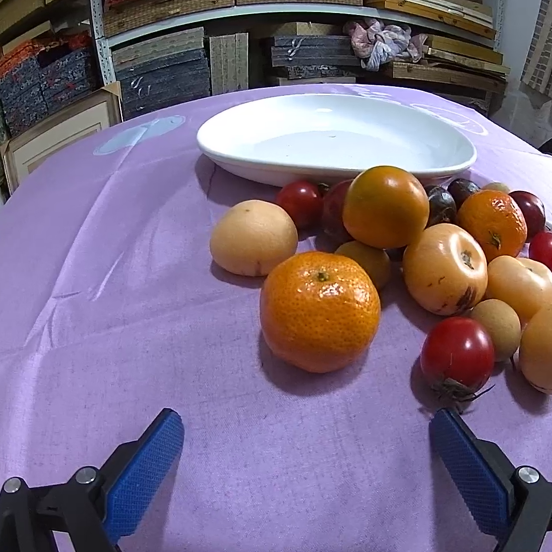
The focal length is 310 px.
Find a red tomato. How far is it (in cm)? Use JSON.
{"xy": [546, 248], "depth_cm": 15.2}
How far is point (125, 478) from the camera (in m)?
0.064
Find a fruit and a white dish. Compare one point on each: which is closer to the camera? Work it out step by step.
Fruit: pixel (319, 301), depth ≈ 10.0 cm
White dish: pixel (319, 137), depth ≈ 27.1 cm
Compare the depths: 10.0 < 27.1
Answer: fruit
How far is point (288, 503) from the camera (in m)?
0.094
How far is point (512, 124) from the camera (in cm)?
114.2
